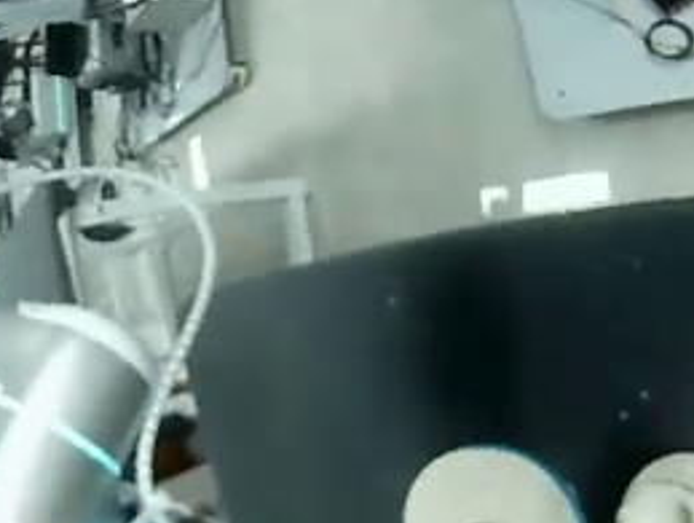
Operator: So how far is pixel 448,68 from pixel 296,339?
1: 152.0 centimetres 2: 52.3 centimetres 3: 89.1 centimetres
Robot: 3: 89.1 centimetres
Operator: What depth would a depth sensor at the camera report for pixel 296,339?
1: 50.3 centimetres 2: 524.5 centimetres 3: 240.1 centimetres 4: 109.9 centimetres
Robot: 1: 50.3 centimetres
Operator: how far between pixel 663,186 and pixel 250,103
1: 82.4 centimetres 2: 125.1 centimetres
Robot: 2: 125.1 centimetres
Operator: Looking at this photo, what's the depth of pixel 448,68?
1: 232.9 centimetres 2: 119.1 centimetres
Robot: 2: 119.1 centimetres
Operator: What's the depth of pixel 663,186 in this frame?
1: 87.9 centimetres 2: 46.1 centimetres 3: 24.1 centimetres 4: 12.6 centimetres
Robot: 1: 87.9 centimetres
